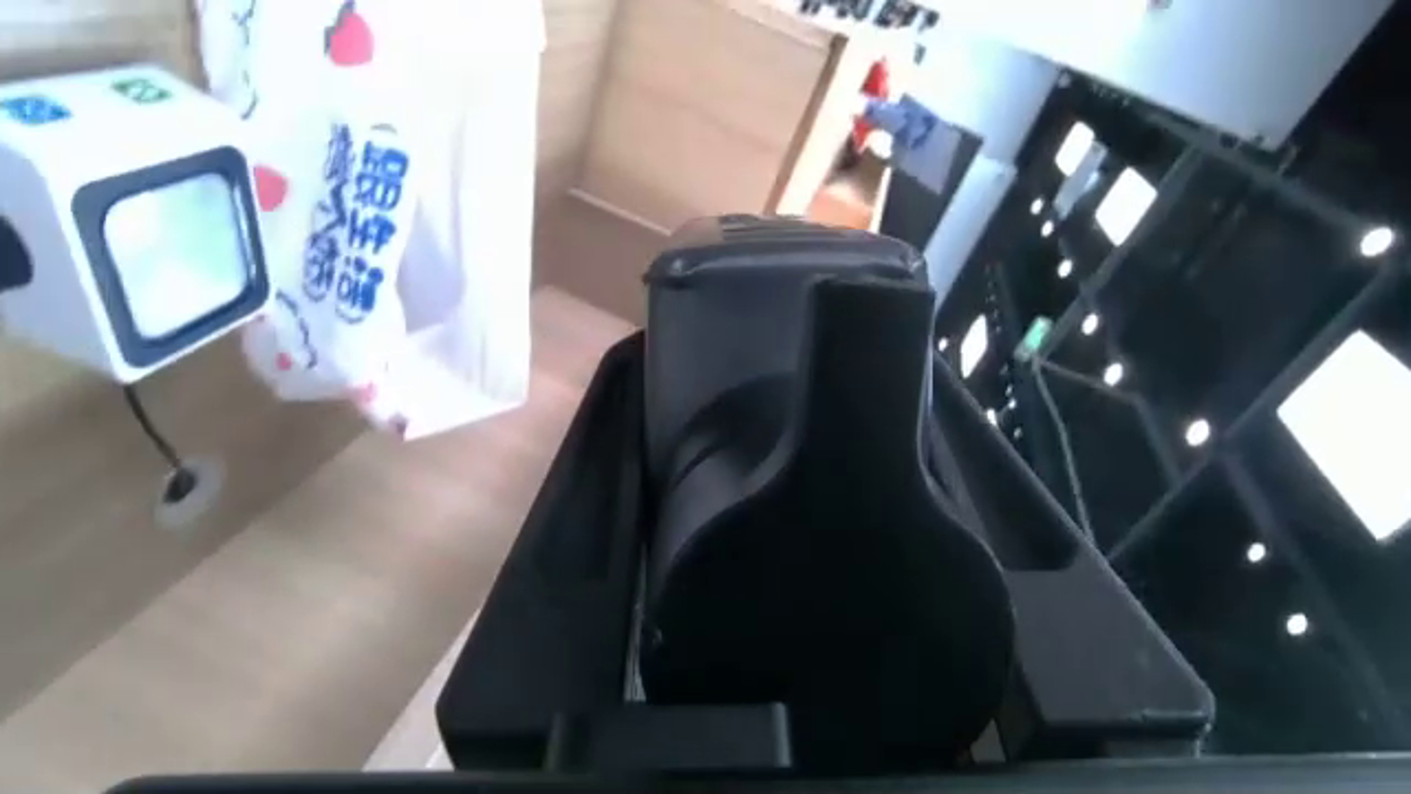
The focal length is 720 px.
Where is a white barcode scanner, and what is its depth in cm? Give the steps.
Pixel: (133, 232)
Endpoints: (135, 67), (135, 382)
Apparent size = 382 - 67 = 315 px
Actual size ≈ 13.6 cm
Distance from the camera = focal length · actual size / apparent size = 720 · 13.6 / 315 = 31.1 cm
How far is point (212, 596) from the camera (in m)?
0.484
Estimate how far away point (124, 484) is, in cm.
43.1
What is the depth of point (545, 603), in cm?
7.8
